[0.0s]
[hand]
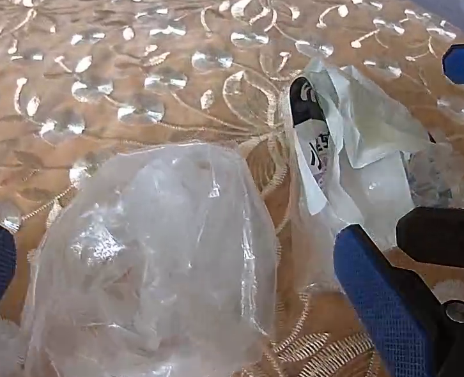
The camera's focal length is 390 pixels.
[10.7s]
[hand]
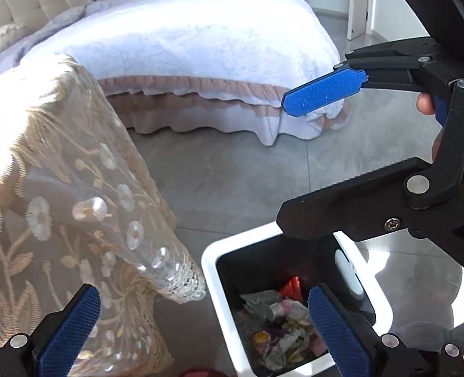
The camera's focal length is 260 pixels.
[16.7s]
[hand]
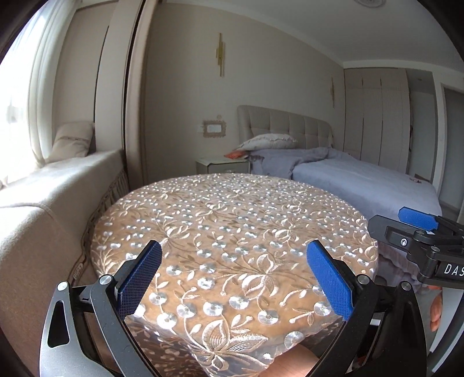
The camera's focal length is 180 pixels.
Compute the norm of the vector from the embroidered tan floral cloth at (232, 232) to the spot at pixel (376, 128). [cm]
About 367.0 cm.
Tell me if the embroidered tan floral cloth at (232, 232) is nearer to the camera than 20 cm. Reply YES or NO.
NO.
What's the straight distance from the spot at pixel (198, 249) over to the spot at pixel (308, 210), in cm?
About 32.6 cm.
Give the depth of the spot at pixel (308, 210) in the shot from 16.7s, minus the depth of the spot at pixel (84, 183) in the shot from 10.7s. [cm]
33.0 cm.
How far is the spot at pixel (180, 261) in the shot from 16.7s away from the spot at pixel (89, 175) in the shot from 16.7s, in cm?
About 44.4 cm.
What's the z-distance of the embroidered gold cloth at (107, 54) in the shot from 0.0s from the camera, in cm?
About 23.5 cm.
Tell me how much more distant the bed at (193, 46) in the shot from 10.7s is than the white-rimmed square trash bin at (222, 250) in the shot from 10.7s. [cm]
About 35.8 cm.
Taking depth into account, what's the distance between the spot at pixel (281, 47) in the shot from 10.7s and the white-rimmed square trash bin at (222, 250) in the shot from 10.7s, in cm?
About 59.0 cm.
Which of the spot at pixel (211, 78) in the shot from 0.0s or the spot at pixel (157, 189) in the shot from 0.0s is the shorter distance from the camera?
The spot at pixel (157, 189) in the shot from 0.0s.
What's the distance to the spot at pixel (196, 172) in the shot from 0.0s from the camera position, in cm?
About 11.9 cm.
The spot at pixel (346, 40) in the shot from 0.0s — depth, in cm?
About 24.5 cm.
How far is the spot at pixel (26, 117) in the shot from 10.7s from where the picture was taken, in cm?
About 11.4 cm.
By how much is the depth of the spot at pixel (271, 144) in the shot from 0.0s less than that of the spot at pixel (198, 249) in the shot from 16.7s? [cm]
11.5 cm.
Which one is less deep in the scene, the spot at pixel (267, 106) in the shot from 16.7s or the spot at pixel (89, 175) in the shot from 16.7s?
The spot at pixel (89, 175) in the shot from 16.7s.
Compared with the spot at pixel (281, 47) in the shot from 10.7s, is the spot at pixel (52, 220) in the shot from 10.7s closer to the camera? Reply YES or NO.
YES.
